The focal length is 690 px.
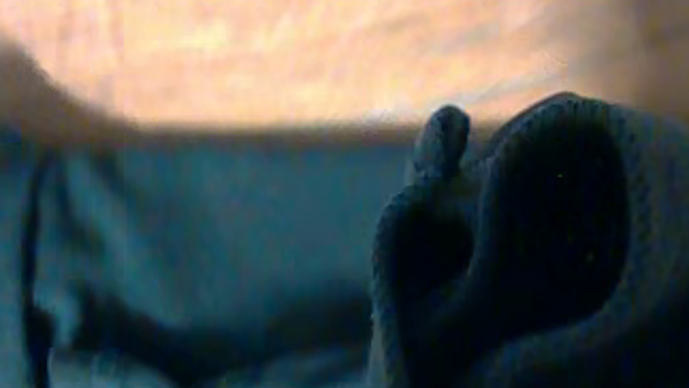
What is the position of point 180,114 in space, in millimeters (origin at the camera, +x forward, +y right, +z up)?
(259, -57, 28)

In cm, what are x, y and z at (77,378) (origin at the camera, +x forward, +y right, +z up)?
(26.1, -9.7, -6.8)

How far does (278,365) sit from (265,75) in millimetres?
99

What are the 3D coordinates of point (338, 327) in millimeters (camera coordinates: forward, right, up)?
(232, -2, -45)

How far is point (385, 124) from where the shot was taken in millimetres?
230

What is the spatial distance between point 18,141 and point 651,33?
9.16 inches

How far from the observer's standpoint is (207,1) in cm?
25.1

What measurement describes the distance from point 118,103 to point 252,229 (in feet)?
0.234

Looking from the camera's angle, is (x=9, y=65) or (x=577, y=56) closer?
(x=577, y=56)

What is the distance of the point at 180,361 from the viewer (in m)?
0.254

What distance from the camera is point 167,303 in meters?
0.258

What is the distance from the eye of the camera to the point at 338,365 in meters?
0.225

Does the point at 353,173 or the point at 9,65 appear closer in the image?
the point at 353,173

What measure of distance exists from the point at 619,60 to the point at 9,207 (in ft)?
0.741

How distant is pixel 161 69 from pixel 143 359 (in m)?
0.105

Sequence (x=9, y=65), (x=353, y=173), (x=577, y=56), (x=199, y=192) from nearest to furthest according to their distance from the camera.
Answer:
(x=577, y=56) < (x=353, y=173) < (x=199, y=192) < (x=9, y=65)

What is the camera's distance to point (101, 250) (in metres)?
0.267

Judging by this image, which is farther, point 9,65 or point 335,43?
point 9,65

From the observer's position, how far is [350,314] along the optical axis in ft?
0.755

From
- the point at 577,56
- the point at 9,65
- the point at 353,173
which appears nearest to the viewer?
the point at 577,56

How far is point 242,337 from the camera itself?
9.74 inches

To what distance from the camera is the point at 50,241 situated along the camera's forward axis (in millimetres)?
274

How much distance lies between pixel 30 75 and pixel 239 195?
0.328 feet
